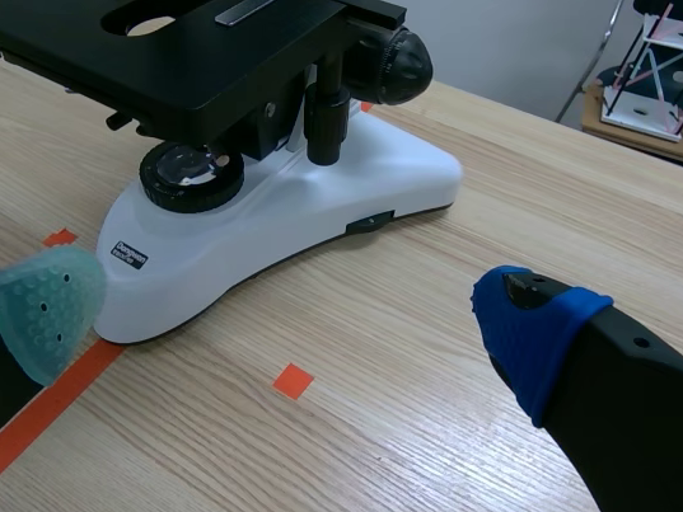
> Which is more close to camera, the spot at column 654, row 430 or the spot at column 197, row 343?
The spot at column 654, row 430 is nearer the lens.
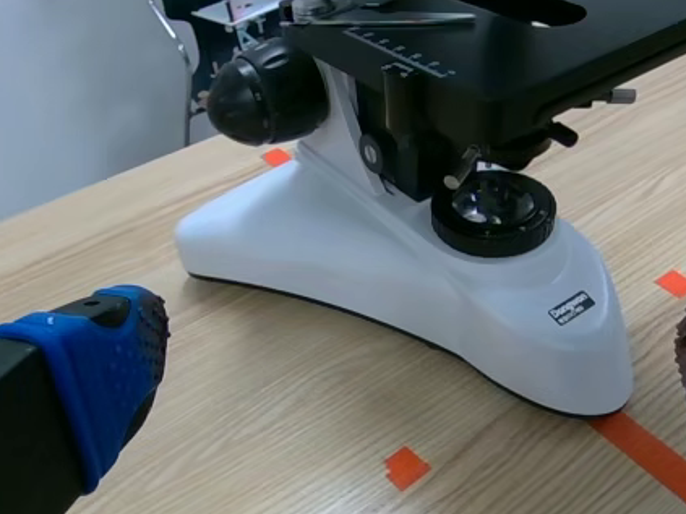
> Which is more close to camera, the spot at column 2, row 362 or the microscope located at column 448, row 231?
The spot at column 2, row 362 is nearer the lens.
